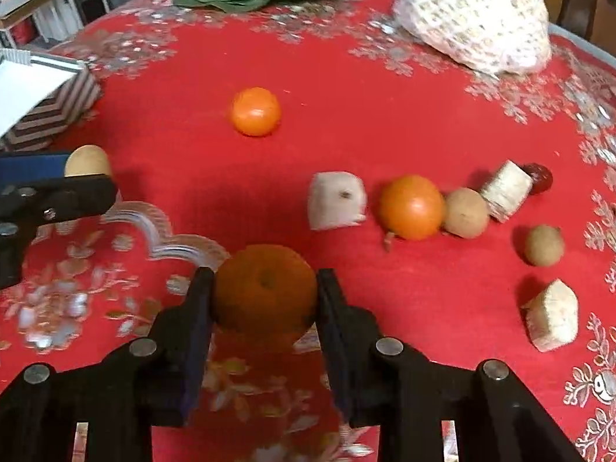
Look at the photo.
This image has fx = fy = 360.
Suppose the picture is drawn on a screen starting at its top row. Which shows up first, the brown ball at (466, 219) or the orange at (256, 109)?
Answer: the orange
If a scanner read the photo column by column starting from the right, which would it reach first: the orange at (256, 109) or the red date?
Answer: the red date
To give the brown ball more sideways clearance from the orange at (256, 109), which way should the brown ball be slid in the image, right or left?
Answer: right
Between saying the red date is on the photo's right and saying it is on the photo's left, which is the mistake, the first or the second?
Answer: the second
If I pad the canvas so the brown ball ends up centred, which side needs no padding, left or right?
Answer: left
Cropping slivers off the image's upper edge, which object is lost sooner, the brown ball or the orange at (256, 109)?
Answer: the orange
